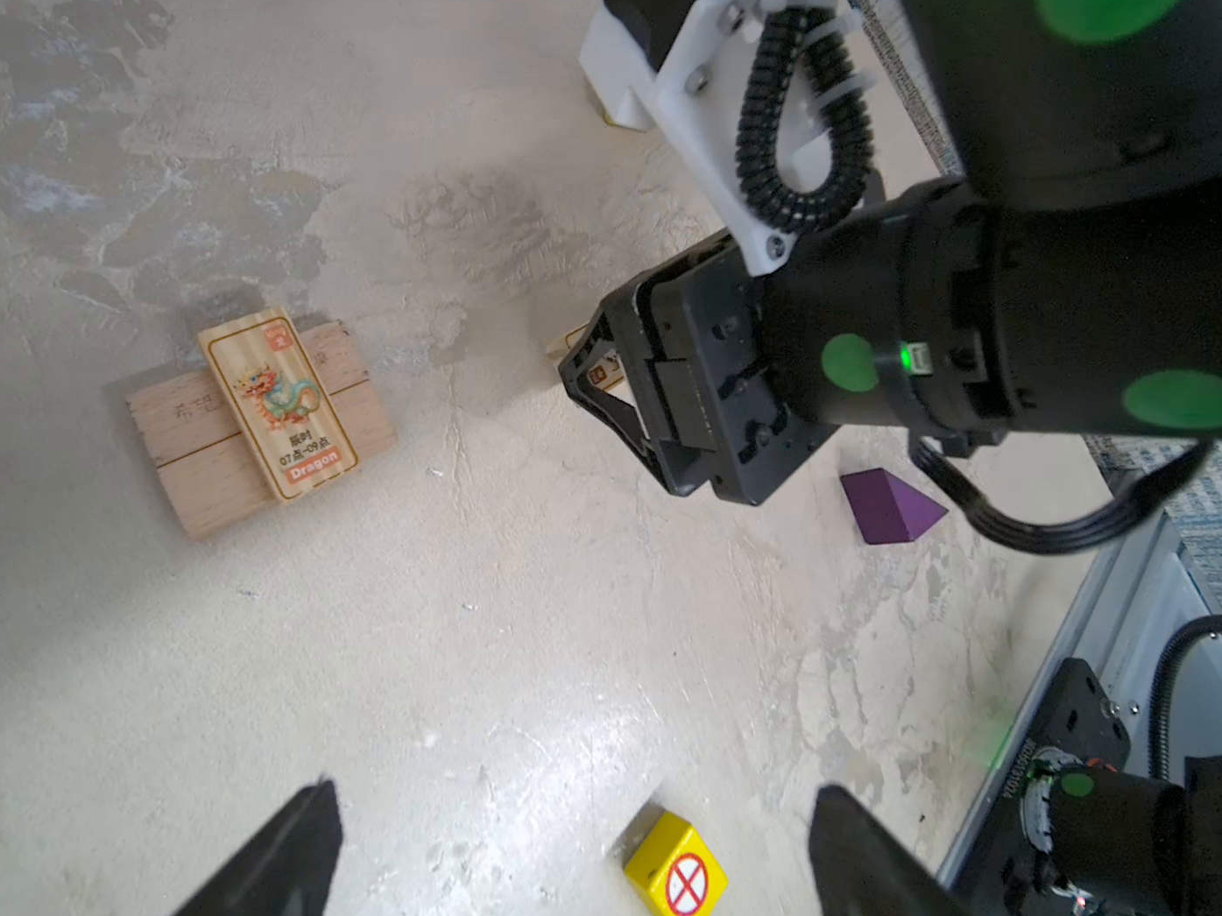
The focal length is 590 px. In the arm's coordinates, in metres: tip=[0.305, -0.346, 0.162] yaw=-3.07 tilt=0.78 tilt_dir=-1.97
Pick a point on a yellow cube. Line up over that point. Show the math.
Yellow cube: pixel (675, 875)
Where the gripper would land: (409, 646)
Gap right in the picture: about 0.104 m
Gap up in the picture: about -0.085 m
Picture right, in the arm's axes = (cos(yaw), sin(yaw)) = (cos(-3.07), sin(-3.07)) = (-0.997, -0.072)
Picture up, in the arm's axes = (-sin(yaw), cos(yaw)) = (0.072, -0.997)
Move = gap right * picture right + gap up * picture up = 0.104 * (-0.997, -0.072) + (-0.085) * (0.072, -0.997) = (-0.110, 0.077) m
Goal = tip + move = (0.305, -0.346) + (-0.110, 0.077) = (0.195, -0.269) m
Distance to move = sqrt((-0.110)^2 + 0.077^2) = 0.134 m
Lined up before the move (within 0.02 m)? 0.134 >= 0.02, so no
